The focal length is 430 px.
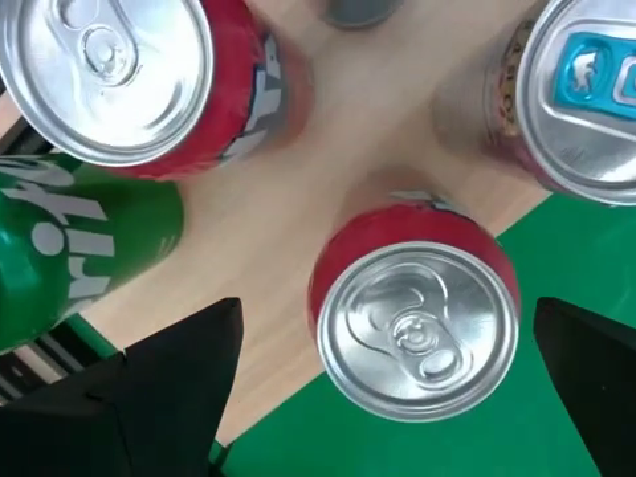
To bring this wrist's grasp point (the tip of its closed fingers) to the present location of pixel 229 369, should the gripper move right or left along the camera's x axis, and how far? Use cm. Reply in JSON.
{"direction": "left", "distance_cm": 3.8}

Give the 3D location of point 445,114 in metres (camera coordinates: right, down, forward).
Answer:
(0.064, -0.062, 0.210)

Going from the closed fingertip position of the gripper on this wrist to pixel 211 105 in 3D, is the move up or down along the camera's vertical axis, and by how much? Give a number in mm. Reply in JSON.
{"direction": "up", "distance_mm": 52}

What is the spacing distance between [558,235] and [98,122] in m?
0.26

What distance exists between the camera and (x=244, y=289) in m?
0.24

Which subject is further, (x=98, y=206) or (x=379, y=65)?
(x=379, y=65)

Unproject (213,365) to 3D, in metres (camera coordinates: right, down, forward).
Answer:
(-0.021, 0.026, 0.090)

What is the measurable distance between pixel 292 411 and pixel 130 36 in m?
0.28

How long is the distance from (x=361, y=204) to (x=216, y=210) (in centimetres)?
7.7

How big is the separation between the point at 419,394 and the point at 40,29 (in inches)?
4.91

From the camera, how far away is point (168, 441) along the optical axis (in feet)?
0.24

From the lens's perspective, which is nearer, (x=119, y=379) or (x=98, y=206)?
(x=119, y=379)

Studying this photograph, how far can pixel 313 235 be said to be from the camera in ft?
0.76

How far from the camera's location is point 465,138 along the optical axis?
21.1 cm

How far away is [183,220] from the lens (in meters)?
0.23

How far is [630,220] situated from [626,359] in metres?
0.23

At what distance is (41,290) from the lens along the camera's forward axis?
0.439 ft

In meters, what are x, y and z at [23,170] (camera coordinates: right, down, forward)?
(-0.097, -0.022, 0.148)

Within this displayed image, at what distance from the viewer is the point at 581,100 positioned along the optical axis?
0.09 metres

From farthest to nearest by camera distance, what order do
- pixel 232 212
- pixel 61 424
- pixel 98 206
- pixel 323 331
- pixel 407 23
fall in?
pixel 232 212, pixel 407 23, pixel 98 206, pixel 323 331, pixel 61 424

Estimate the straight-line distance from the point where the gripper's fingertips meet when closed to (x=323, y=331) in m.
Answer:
0.02

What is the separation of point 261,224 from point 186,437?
0.526ft

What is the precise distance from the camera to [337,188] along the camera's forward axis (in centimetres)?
22.5

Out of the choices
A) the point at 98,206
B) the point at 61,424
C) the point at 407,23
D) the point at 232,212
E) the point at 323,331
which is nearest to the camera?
the point at 61,424

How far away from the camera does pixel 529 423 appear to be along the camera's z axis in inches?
11.68

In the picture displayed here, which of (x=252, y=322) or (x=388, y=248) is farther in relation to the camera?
(x=252, y=322)

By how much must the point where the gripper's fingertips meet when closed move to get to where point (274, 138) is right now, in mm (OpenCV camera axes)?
(-35, -60, 64)
